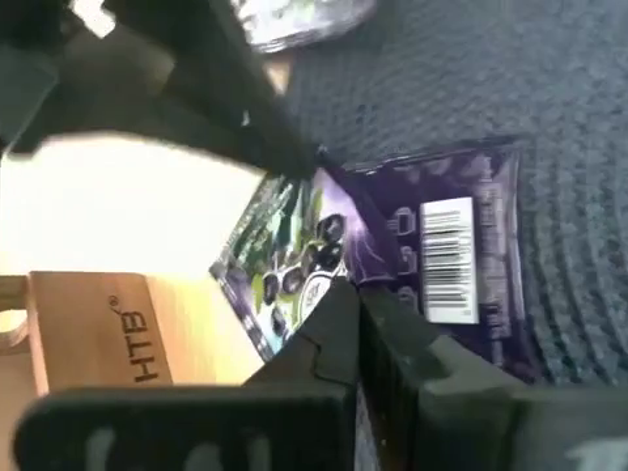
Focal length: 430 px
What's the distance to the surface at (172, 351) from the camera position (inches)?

About 7.0 in.

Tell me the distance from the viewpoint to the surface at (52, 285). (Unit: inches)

About 6.8 in.

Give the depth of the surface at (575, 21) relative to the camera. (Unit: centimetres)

About 10.1 cm.

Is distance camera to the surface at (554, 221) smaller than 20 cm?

Yes.

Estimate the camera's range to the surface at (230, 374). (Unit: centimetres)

About 15.7 cm.

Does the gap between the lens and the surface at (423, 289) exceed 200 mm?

No.

